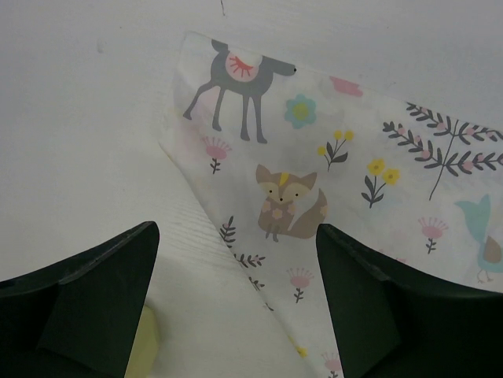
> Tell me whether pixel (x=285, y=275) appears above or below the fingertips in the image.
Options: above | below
below
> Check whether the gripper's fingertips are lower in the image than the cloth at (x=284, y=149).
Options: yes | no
yes
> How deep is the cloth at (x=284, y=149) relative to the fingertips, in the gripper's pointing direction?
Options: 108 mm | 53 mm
108 mm
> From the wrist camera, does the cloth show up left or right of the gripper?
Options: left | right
right
